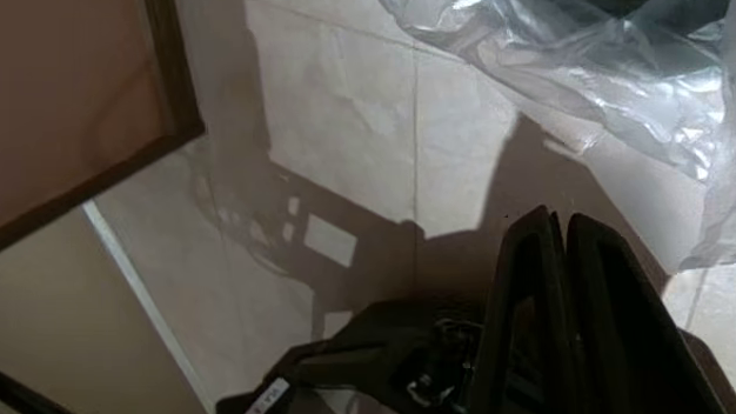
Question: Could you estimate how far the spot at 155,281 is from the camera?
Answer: The spot at 155,281 sits about 124.5 cm away.

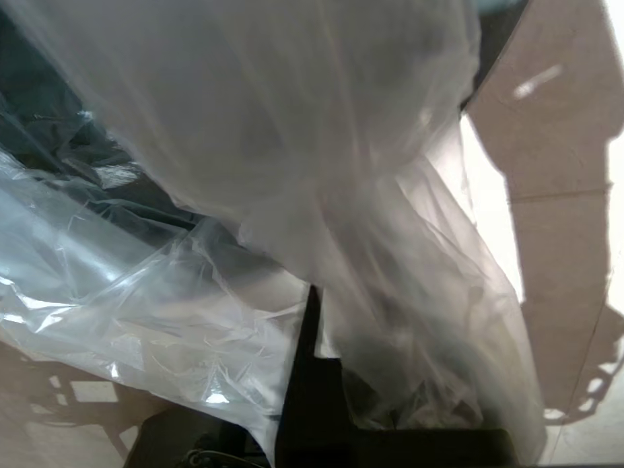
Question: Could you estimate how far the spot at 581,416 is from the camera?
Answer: The spot at 581,416 sits about 66.5 cm away.

